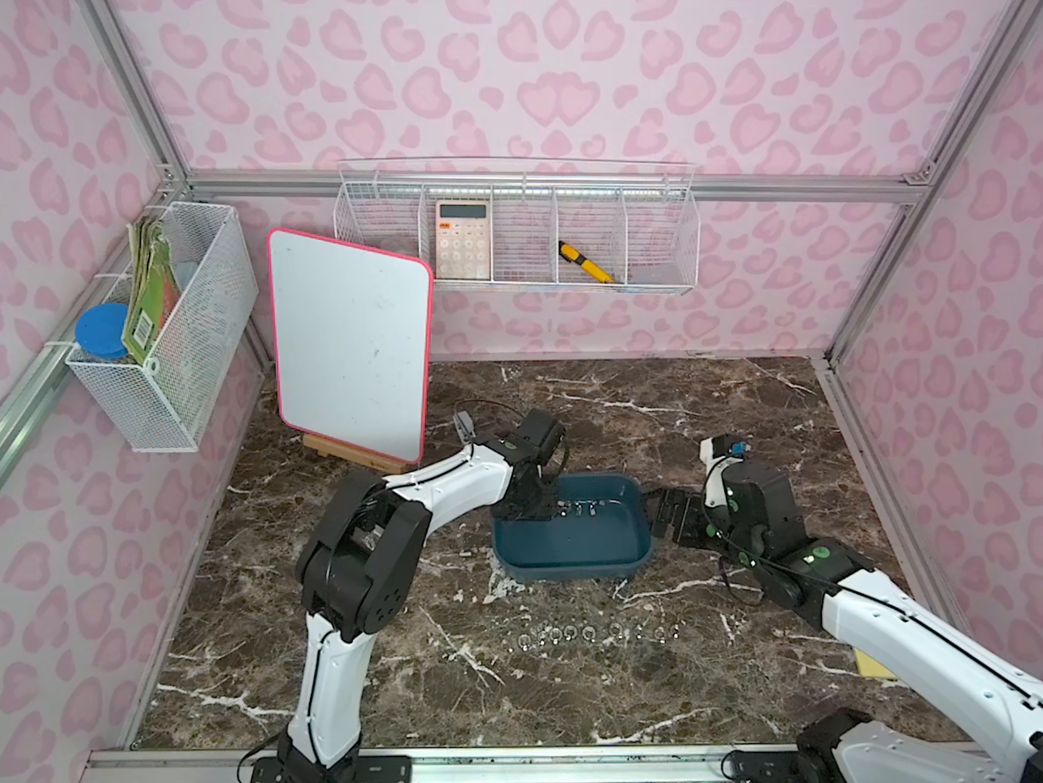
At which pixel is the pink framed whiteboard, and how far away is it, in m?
(341, 344), 1.360 m
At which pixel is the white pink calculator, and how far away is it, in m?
(464, 226), 0.964 m
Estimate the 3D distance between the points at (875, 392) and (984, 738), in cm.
83.4
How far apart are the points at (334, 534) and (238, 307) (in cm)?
52.4
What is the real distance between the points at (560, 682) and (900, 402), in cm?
79.1
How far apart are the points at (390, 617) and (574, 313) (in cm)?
77.4
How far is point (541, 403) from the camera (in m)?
1.159
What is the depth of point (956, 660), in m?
0.474
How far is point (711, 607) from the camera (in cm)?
90.1
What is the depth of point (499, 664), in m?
0.847
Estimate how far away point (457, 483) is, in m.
0.630
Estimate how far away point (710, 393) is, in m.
1.177
